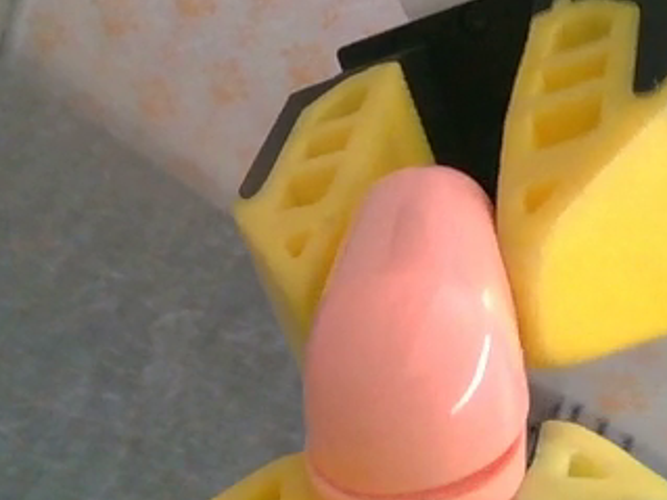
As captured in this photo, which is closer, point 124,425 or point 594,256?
point 594,256

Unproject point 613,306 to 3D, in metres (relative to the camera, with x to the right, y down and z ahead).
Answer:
(0.034, 0.007, 0.098)

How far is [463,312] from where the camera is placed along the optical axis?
0.242 feet

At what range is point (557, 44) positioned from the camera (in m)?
0.126

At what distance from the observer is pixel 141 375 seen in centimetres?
62.9

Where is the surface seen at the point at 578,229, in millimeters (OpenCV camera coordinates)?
(29, -2, 95)

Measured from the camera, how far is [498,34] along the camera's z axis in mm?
160

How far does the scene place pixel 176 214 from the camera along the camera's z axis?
0.802 m

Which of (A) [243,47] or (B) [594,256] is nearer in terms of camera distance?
(B) [594,256]

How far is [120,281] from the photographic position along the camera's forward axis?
2.287 feet

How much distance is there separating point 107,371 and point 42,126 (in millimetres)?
317

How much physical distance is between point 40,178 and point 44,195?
0.077 ft

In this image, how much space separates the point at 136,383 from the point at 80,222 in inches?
7.18

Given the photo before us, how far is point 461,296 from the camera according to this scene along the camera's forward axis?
0.245 feet

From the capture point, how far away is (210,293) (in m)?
0.731

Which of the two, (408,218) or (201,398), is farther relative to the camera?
(201,398)

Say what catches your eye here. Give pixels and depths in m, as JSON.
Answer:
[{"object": "pink charging case", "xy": [419, 352], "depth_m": 0.072}]

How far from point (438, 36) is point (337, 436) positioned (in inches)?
4.36
